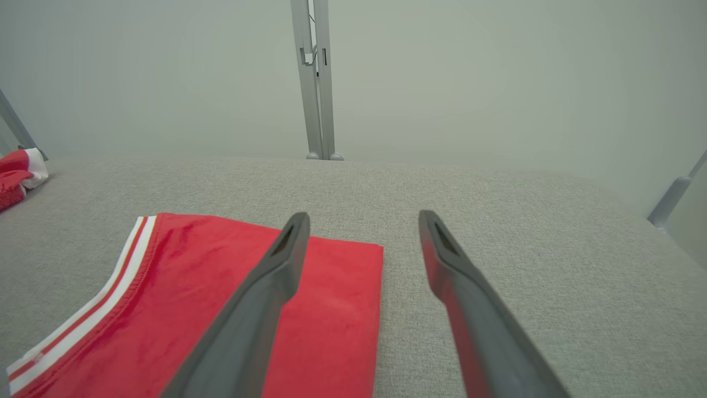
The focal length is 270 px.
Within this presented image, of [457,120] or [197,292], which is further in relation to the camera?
[457,120]

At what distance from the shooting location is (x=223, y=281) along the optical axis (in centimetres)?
20.4

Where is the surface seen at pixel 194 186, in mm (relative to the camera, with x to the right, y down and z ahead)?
(-222, -16, 380)

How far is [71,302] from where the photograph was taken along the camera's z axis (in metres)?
0.23

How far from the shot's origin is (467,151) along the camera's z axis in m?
0.71

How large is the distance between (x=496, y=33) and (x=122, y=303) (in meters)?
0.73

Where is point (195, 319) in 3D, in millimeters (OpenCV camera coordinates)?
(-110, 86, 188)

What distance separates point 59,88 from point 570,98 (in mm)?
1376

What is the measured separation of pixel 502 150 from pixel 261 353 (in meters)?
0.77

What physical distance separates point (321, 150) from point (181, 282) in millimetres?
601

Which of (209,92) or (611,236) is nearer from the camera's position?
(611,236)

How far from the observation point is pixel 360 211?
0.33m

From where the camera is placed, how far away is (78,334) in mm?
166

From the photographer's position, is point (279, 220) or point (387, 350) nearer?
point (387, 350)

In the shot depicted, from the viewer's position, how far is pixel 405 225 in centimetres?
30.6

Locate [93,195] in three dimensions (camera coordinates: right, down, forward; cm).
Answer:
(-35.9, -0.2, 36.6)

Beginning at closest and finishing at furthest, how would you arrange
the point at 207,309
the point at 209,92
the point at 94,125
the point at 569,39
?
the point at 207,309, the point at 569,39, the point at 209,92, the point at 94,125

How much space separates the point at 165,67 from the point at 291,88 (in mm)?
336

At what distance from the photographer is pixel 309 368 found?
16.5cm

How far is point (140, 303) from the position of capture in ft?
0.64

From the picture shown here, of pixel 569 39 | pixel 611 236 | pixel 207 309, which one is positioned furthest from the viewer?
pixel 569 39

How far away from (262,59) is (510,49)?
1.850 feet

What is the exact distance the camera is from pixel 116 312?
183mm
